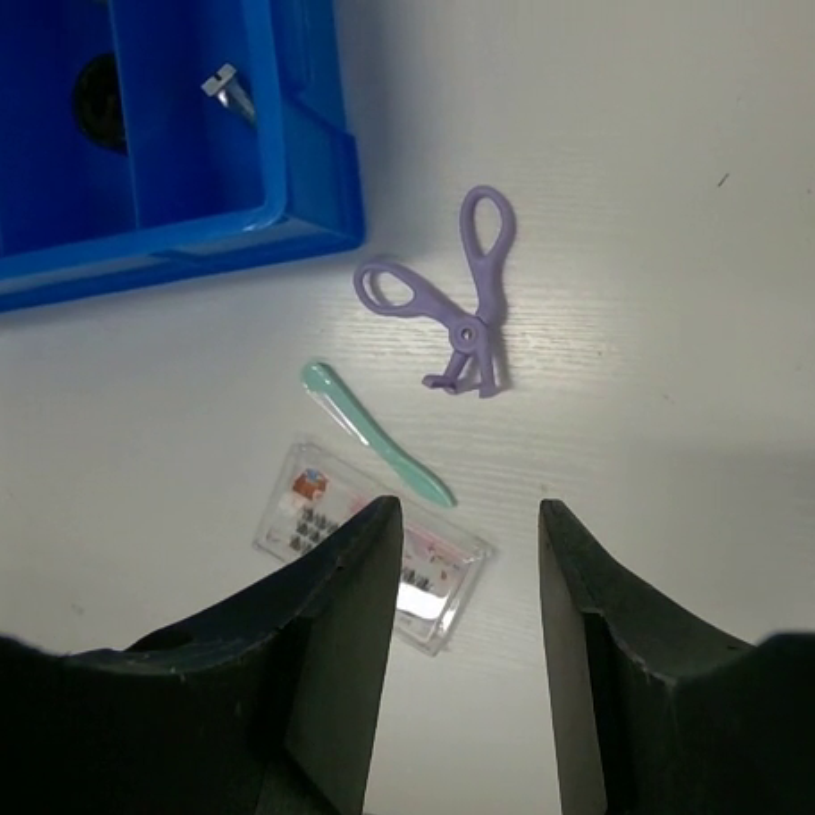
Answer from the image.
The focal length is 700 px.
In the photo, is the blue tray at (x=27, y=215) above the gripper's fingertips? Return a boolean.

true

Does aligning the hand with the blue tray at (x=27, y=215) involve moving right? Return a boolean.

false

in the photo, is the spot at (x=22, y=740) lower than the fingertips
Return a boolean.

true

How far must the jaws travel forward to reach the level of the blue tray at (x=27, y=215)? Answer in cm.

22.6 centimeters

